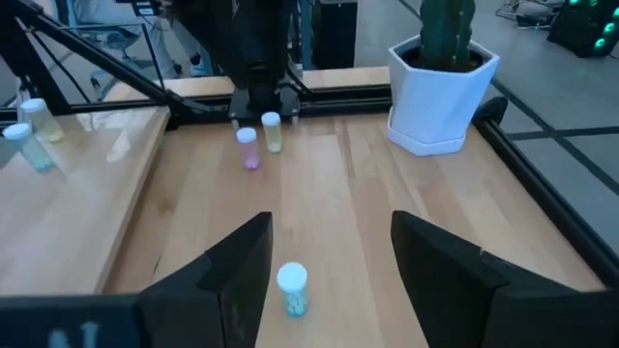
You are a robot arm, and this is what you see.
Checking: how far is the green bottle near (x=291, y=289) from my camera right now? (Unit: inches) Return JSON.

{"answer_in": 10.7}

Measured from the camera, is the point at (x=595, y=14) farther than the point at (x=544, y=233)? Return JSON.

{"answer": true}

At what distance from the camera does the point at (x=474, y=196) appear? (Unit: inches) Return JSON.

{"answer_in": 16.7}

What is the distance between the camera and the point at (x=338, y=290)? (Unit: inches) Return JSON.

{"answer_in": 13.0}

